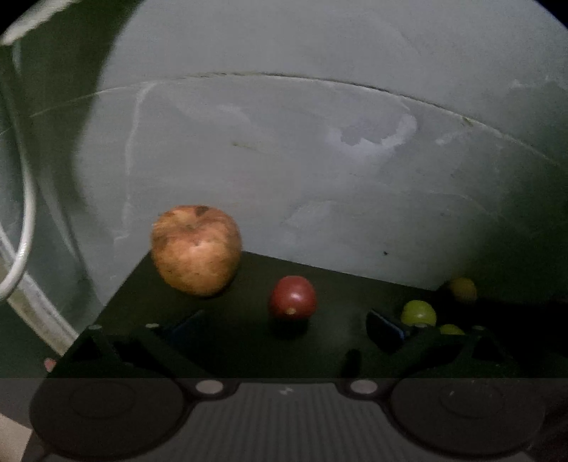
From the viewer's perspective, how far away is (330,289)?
18.8 cm

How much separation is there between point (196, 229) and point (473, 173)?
0.185 metres

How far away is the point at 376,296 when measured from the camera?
0.184 meters

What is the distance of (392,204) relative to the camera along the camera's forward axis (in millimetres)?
169

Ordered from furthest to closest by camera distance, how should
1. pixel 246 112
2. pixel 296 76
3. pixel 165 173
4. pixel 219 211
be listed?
pixel 165 173
pixel 219 211
pixel 246 112
pixel 296 76

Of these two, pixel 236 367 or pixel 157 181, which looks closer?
pixel 236 367

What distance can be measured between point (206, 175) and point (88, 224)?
232 millimetres

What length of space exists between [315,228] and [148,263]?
139 millimetres

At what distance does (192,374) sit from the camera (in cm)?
6.7

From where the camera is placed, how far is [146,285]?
181 millimetres

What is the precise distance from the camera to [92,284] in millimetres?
397

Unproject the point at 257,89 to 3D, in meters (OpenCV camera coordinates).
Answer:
(-0.017, -0.096, 0.140)

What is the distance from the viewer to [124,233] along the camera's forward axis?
27.1 centimetres

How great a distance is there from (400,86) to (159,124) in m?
0.170

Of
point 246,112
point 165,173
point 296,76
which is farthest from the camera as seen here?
point 165,173

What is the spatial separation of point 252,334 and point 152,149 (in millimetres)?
164

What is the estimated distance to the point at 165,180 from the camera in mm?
204

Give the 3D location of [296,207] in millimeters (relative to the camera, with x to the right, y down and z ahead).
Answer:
(7, -29, 191)

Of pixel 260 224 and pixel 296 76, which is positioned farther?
pixel 260 224

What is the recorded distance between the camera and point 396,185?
16.0 cm

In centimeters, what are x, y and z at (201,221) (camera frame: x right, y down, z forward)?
(-5.4, -1.5, 16.2)

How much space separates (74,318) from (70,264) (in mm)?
107

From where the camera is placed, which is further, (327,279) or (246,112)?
(327,279)
